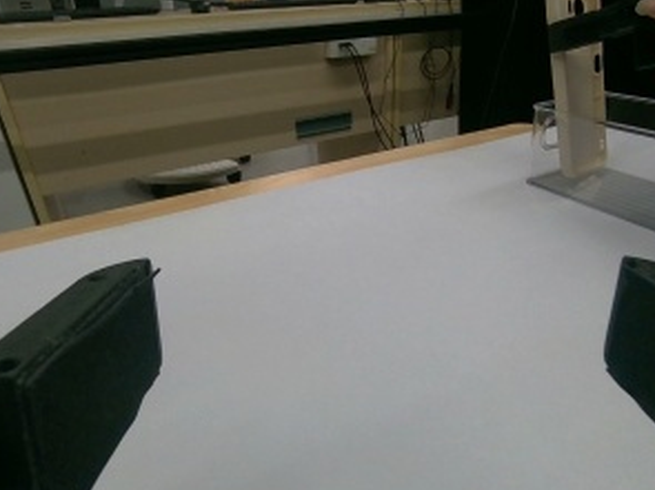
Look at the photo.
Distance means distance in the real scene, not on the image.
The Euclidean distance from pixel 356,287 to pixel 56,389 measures 10.3 inches.
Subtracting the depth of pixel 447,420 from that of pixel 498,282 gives 3.8 inches.
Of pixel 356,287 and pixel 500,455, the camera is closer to pixel 500,455.
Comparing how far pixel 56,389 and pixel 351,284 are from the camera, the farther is pixel 351,284.
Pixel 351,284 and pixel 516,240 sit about 5.4 inches from each other.
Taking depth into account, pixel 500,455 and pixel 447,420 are 1.0 inches apart.
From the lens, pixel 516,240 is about 14.2 inches away.
